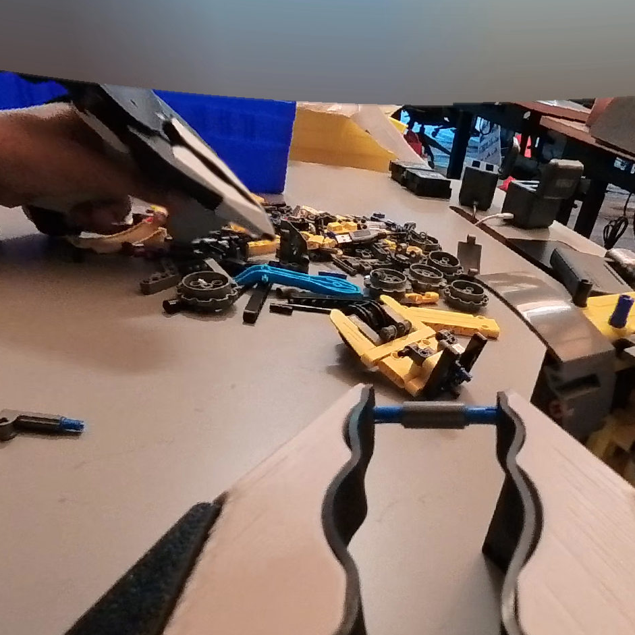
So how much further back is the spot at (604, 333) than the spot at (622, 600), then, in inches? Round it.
About 4 inches.
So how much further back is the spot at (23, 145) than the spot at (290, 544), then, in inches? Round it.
About 13 inches.
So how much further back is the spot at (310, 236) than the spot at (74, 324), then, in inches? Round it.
About 7 inches.
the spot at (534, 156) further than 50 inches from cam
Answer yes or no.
Yes.
